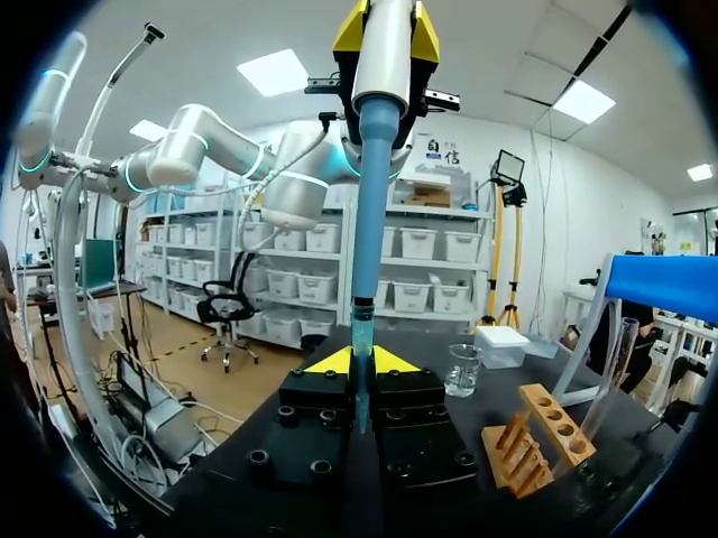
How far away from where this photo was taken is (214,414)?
97.6cm

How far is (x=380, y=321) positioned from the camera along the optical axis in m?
2.090

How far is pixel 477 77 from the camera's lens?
1.481 meters

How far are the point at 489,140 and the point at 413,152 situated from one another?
3.037 ft

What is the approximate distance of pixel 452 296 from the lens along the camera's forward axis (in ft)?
5.750

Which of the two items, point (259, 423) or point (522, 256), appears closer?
point (259, 423)

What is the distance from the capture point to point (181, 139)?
0.331 metres

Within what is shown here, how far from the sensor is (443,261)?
5.834ft

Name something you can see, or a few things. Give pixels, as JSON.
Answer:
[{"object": "clear test tube", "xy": [361, 335]}, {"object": "glass beaker", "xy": [460, 370]}, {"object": "rack", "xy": [558, 424]}]

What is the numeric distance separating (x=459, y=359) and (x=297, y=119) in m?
3.138

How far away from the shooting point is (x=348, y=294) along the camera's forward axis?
6.245 feet

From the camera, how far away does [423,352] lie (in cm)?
55.2

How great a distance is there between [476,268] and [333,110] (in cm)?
231.8

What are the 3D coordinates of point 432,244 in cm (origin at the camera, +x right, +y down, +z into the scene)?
(53.3, -13.3, 177.8)

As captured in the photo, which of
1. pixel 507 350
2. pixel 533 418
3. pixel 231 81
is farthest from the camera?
pixel 231 81

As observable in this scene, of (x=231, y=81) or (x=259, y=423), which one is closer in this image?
(x=259, y=423)

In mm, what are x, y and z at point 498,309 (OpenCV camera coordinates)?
(1384, 490, 2110)

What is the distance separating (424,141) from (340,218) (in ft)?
4.053
